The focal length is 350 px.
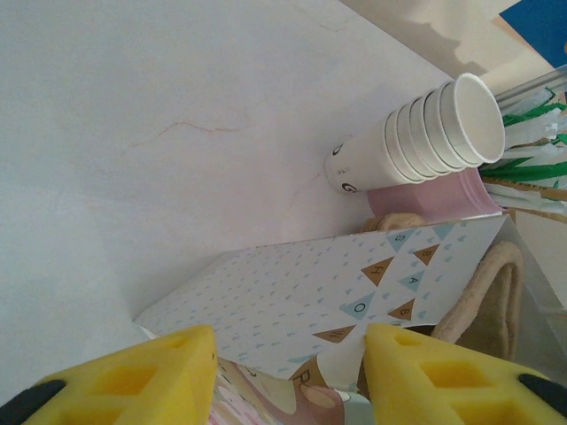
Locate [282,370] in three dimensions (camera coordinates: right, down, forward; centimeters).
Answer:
(-0.1, 5.8, 12.8)

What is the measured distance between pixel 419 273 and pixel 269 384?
76 millimetres

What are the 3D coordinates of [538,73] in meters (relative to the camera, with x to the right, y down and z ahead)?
(0.549, -0.299, 0.745)

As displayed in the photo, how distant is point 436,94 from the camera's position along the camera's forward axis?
327 millimetres

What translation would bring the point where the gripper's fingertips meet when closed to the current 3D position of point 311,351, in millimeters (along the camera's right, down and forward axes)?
(9, 18, 37)

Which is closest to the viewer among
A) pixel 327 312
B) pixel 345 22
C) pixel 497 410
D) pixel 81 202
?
pixel 497 410

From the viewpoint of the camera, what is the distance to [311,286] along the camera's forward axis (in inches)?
7.24

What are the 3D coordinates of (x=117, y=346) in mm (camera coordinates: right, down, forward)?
(-137, 111, 285)

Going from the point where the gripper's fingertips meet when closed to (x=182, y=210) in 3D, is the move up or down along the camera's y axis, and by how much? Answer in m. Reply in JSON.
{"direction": "up", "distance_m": 0.037}

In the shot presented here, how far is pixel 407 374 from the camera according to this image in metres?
0.064

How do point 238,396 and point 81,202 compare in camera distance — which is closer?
point 238,396

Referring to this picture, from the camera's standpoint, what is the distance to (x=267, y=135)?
1.365 ft

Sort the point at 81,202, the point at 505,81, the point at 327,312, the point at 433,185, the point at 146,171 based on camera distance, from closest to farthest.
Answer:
1. the point at 327,312
2. the point at 81,202
3. the point at 146,171
4. the point at 433,185
5. the point at 505,81

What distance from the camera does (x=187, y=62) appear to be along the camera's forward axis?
37.1cm

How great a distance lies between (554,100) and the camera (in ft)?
1.195

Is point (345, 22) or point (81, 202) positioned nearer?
point (81, 202)

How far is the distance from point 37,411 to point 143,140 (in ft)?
1.003

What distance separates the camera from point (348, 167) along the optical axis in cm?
42.1

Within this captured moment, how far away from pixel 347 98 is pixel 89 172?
36.4 cm

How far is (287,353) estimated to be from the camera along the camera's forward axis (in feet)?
0.449

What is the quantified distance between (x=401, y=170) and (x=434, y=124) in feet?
0.206

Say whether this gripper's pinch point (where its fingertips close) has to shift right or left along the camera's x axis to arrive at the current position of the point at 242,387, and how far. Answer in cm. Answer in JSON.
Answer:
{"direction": "left", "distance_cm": 2.1}

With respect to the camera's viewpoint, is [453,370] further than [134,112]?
No

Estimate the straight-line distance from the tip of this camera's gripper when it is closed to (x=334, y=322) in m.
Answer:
0.054

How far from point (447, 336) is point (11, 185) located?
309 millimetres

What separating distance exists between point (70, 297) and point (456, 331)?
0.278m

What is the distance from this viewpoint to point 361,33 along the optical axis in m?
0.565
